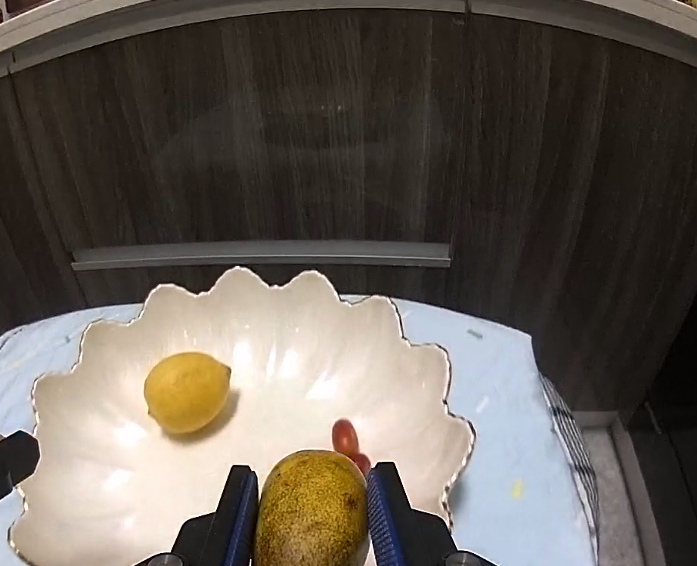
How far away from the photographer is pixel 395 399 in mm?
301

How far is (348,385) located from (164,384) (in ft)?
0.42

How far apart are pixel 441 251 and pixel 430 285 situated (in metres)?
0.06

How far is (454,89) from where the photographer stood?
501 mm

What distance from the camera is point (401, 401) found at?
0.30 meters

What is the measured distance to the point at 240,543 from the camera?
0.08 meters

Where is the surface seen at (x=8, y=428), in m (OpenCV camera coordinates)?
(-0.289, 0.114, 0.306)

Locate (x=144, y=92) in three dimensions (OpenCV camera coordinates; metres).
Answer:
(-0.245, -0.247, 0.510)

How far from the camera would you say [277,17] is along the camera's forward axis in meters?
0.46

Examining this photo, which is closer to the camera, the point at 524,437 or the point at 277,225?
the point at 524,437

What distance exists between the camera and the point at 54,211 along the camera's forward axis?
23.91 inches

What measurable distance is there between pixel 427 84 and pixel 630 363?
1.930 feet

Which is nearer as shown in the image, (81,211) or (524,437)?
(524,437)

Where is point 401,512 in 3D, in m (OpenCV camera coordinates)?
(0.012, 0.047, 0.089)

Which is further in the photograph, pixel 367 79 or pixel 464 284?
pixel 464 284

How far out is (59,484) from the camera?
0.782 feet

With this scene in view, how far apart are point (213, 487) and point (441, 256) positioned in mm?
450

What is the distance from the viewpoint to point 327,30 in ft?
1.54

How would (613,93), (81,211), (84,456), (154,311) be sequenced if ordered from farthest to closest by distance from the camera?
(81,211) > (613,93) > (154,311) > (84,456)

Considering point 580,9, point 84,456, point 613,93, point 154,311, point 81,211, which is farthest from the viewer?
point 81,211

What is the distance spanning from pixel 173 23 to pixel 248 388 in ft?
1.40

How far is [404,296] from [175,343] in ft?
1.28

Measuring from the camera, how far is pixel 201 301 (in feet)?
1.17
